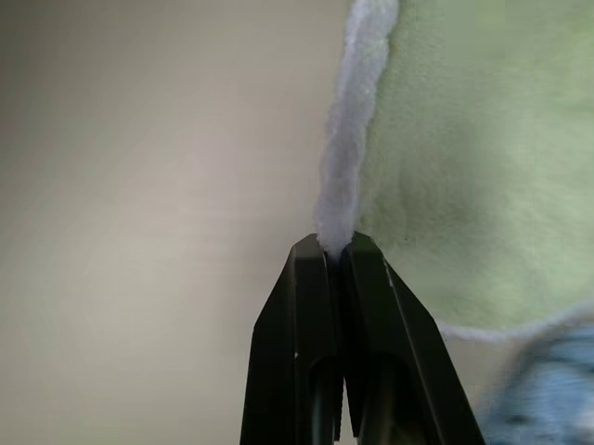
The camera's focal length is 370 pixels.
> The spot at pixel (398, 313) is less than 10 centimetres from camera, true?
Yes
> The spot at pixel (573, 234) is less than 20 centimetres from camera, true?
Yes
> The spot at pixel (495, 252) is less than 5.9 centimetres from camera, true?
No
> The spot at pixel (470, 149) is less than 5 centimetres from camera, true?
No
